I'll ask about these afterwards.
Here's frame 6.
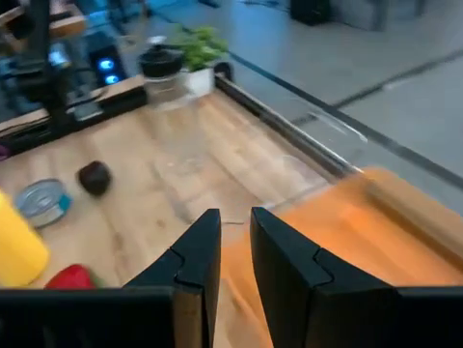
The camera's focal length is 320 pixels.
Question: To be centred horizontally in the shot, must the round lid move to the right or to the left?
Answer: Right.

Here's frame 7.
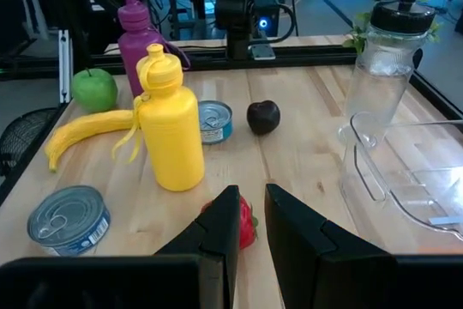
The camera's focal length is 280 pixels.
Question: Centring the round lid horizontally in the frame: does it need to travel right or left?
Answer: Left.

